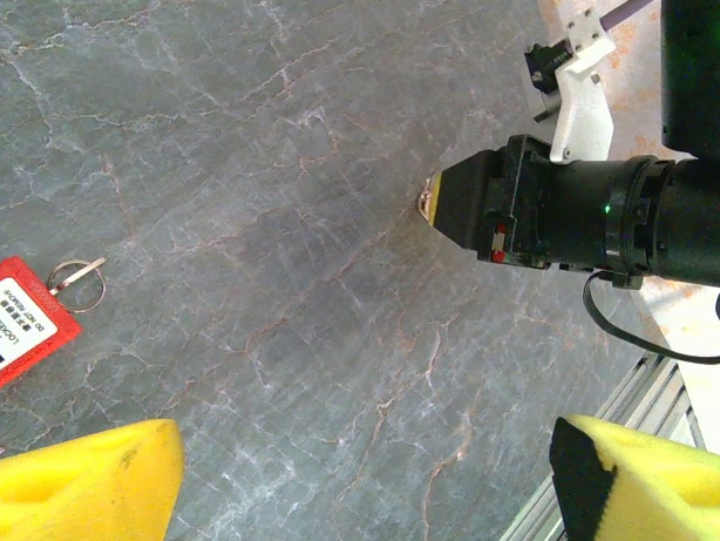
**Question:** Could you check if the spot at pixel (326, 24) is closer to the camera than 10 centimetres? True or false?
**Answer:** false

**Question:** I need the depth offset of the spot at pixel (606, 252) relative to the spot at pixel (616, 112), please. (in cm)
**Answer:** -32.0 centimetres

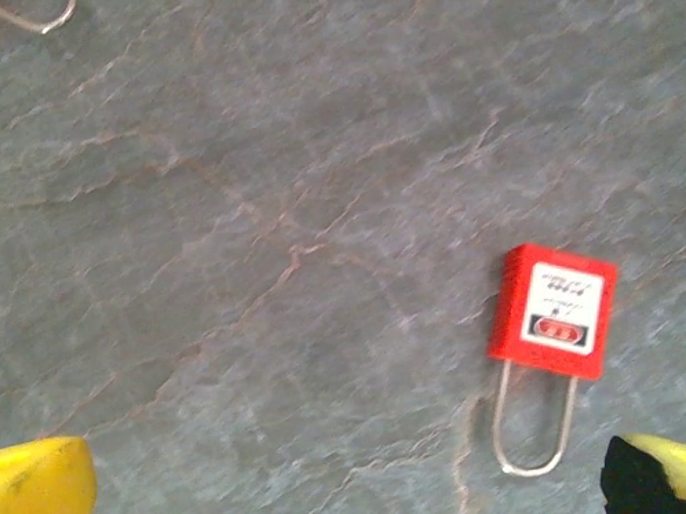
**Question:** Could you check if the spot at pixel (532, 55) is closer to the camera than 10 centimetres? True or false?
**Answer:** false

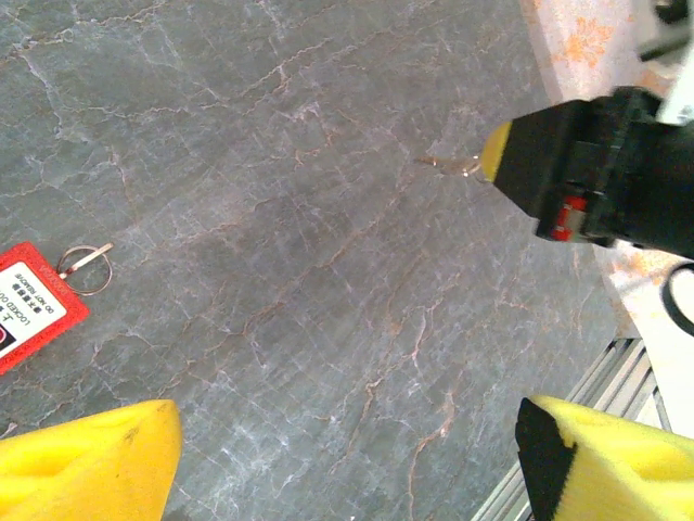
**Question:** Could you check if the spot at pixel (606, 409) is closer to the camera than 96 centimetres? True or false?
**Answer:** true

